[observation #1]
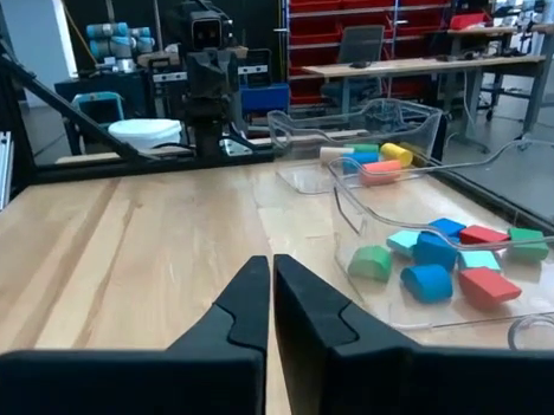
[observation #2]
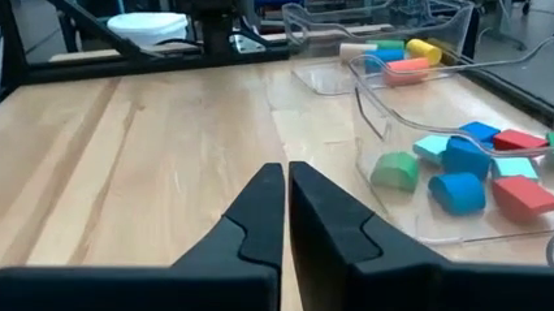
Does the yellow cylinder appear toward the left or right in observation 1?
right
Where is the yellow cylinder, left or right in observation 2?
right
